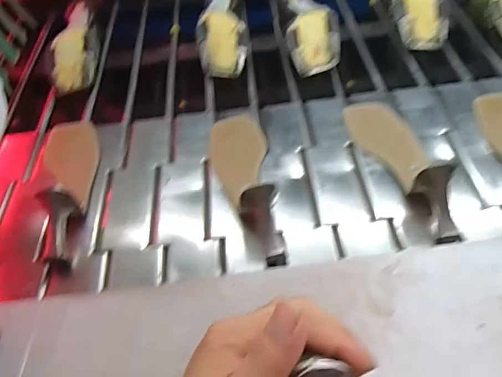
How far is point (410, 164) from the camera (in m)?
0.48
